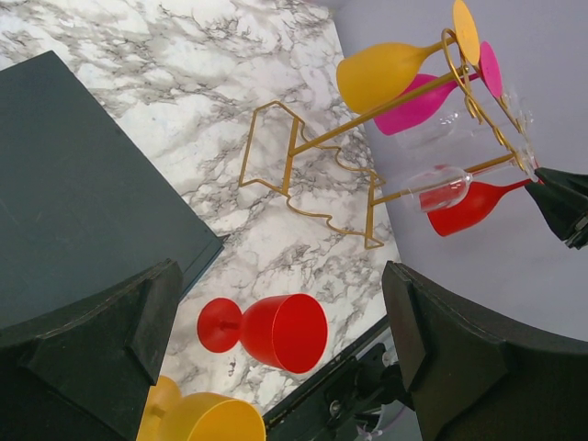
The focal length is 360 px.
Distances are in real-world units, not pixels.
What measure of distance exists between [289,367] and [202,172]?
0.304 m

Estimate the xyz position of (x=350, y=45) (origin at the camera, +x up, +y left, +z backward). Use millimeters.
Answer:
(440, -131, -877)

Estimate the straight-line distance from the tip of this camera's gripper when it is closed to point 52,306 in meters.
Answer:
0.300

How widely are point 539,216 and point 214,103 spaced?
640 mm

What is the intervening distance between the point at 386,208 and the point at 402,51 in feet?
1.594

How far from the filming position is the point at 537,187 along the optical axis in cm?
48.4

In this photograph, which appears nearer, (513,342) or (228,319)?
(513,342)

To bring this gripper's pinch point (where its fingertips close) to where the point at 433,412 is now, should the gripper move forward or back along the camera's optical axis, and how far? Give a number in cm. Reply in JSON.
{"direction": "back", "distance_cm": 5.4}

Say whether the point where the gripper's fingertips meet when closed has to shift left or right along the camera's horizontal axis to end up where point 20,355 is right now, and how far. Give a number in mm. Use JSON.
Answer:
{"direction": "left", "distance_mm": 42}

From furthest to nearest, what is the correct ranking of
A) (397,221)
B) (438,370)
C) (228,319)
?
1. (397,221)
2. (228,319)
3. (438,370)

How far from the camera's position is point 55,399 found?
71 mm

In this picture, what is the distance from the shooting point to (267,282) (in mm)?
581

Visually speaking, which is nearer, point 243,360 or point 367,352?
point 243,360

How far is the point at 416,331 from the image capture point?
0.108 meters

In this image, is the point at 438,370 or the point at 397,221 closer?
the point at 438,370

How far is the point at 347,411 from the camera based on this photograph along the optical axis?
2.098ft

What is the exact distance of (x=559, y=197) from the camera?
0.457 m

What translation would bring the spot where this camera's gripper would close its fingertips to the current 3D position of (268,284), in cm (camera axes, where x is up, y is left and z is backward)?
(-7.7, 3.9, -43.3)

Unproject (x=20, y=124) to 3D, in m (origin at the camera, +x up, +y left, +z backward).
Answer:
(0.097, 0.267, -0.344)

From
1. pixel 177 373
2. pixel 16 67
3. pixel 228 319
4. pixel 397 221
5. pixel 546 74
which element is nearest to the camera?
pixel 16 67

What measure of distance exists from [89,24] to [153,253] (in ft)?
0.999

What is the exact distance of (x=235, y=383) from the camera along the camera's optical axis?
0.510 m

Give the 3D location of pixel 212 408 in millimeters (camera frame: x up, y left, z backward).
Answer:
(-156, 72, -304)

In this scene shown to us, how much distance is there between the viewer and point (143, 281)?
0.115m

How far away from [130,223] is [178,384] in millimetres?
213

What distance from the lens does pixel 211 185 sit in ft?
1.765

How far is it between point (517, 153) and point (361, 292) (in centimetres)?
39.5
